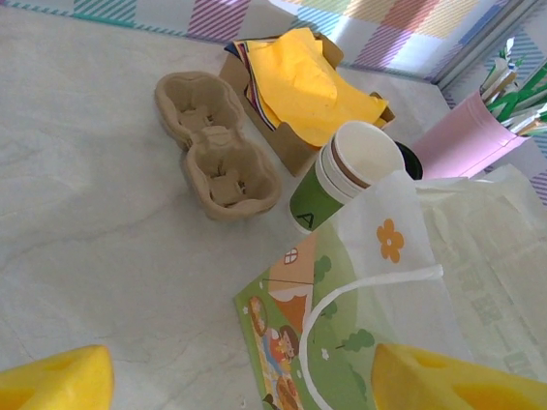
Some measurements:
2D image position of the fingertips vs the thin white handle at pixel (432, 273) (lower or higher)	lower
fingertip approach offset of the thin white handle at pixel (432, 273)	0.087 m
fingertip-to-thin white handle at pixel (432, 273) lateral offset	0.095 m to the right
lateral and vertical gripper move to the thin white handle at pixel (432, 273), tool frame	0.095 m to the right / 0.032 m down
